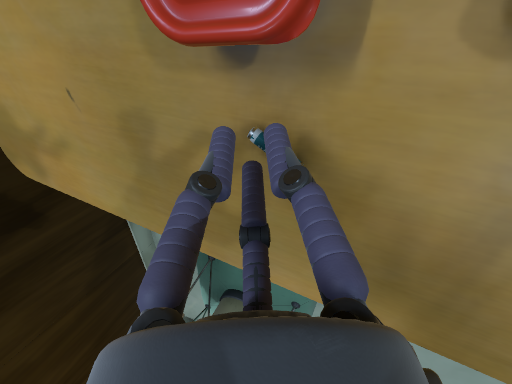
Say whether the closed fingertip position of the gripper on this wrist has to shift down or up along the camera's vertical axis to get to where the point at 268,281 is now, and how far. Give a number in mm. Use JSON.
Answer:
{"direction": "down", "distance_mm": 63}

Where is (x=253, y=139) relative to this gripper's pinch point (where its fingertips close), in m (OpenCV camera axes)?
(0.001, -0.016, 0.023)

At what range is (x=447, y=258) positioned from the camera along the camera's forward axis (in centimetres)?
14.7

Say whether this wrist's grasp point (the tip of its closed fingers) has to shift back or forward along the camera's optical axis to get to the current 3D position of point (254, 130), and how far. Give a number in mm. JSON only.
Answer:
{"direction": "forward", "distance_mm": 21}

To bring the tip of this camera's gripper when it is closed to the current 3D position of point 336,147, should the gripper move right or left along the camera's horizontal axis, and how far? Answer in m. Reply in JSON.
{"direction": "right", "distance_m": 0.055}

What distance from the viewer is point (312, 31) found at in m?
0.115

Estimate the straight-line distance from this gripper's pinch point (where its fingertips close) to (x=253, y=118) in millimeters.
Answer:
41

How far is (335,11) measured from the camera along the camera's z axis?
0.108 m

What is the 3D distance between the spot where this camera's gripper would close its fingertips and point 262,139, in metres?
0.027

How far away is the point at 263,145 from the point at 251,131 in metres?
0.013

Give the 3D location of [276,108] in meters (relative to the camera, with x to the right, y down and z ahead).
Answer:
(0.014, -0.055, 0.144)

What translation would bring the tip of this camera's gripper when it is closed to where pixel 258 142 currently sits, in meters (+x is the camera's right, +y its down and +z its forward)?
(0.005, -0.014, 0.022)

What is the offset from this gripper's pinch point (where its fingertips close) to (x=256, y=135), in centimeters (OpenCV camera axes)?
(0.3, -1.9, 2.1)

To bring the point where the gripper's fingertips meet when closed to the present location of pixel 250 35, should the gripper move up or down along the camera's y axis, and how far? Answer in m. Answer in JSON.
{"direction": "up", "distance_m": 0.047}

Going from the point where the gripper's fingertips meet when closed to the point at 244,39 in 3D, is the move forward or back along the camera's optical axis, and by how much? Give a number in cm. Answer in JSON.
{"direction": "back", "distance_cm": 3.3}

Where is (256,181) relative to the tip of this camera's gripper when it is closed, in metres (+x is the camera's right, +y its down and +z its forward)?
(0.003, 0.014, 0.003)

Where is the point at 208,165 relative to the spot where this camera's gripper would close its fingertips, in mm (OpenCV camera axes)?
(-19, 8, -28)

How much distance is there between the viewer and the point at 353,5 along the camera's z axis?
10.4cm
